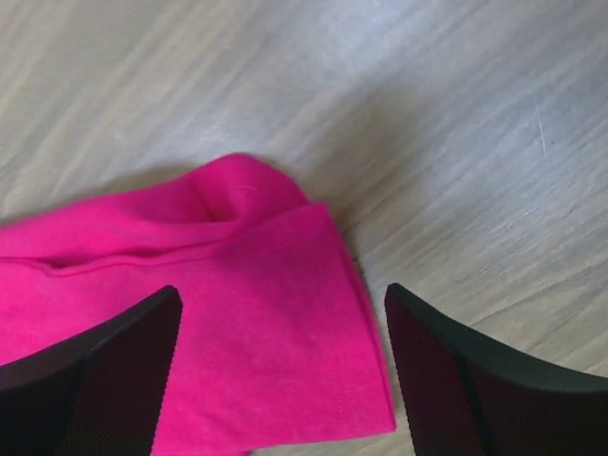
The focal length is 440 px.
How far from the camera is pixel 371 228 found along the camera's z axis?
192 mm

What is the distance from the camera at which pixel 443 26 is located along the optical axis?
165 millimetres

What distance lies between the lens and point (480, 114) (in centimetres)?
17.2

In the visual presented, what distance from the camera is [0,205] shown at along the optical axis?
0.217 metres

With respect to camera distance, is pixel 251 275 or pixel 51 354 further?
pixel 251 275

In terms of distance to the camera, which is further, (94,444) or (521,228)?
(521,228)

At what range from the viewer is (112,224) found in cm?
18.0

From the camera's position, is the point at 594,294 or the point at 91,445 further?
the point at 594,294

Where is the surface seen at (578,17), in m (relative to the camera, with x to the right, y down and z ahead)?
(0.098, -0.075, 0.158)

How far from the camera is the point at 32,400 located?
68mm

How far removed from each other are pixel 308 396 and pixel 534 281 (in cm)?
11.6

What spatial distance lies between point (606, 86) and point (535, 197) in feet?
0.151

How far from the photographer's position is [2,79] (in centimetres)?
19.7

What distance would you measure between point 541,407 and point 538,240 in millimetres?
146

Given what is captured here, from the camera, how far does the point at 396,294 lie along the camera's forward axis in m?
0.140

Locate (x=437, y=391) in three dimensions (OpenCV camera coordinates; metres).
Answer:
(0.030, 0.037, 0.097)

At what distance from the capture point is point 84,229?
0.186 m

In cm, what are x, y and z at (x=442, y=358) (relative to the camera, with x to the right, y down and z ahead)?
(3.0, 2.8, 9.3)

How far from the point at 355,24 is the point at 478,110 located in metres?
0.058

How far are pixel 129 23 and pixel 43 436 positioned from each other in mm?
165

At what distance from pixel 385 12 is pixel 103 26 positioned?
0.116m
